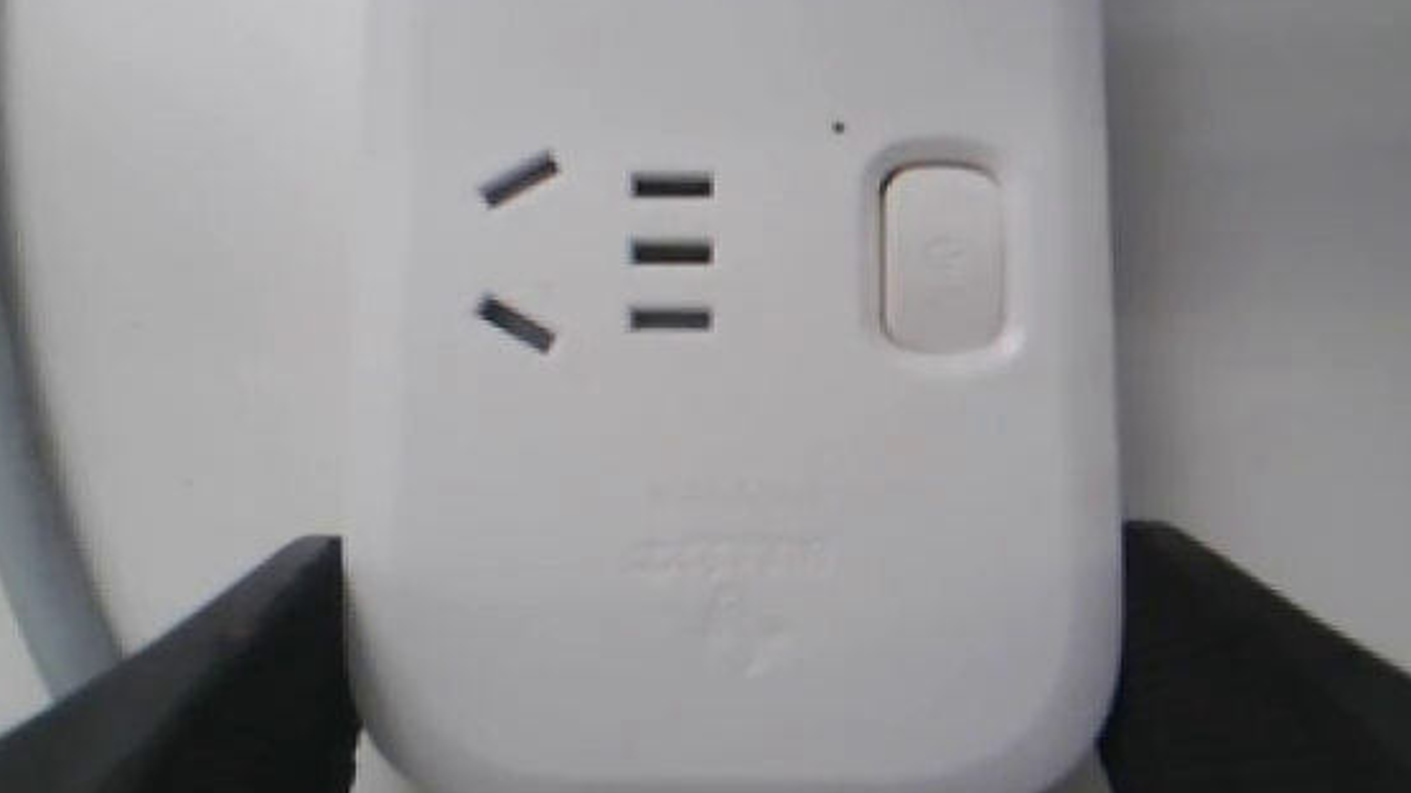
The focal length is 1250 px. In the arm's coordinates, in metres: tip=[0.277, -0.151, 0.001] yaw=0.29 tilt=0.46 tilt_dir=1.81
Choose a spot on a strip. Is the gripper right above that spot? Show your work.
Strip: pixel (723, 550)
Where the gripper would land: (735, 671)
Gap right in the picture ≈ -0.002 m
Gap up in the picture ≈ 0.012 m
Picture right, in the arm's axes = (cos(yaw), sin(yaw)) = (cos(0.29), sin(0.29)) = (0.958, 0.286)
Picture up, in the arm's axes = (-sin(yaw), cos(yaw)) = (-0.286, 0.958)
Move = gap right * picture right + gap up * picture up = -0.002 * (0.958, 0.286) + 0.012 * (-0.286, 0.958) = (-0.005, 0.011) m
Goal = tip + move = (0.277, -0.151) + (-0.005, 0.011) = (0.272, -0.140) m
Length of the move = sqrt((-0.005)^2 + 0.011^2) = 0.012 m
Lined up (within 0.02 m)? 0.012 < 0.02, so yes
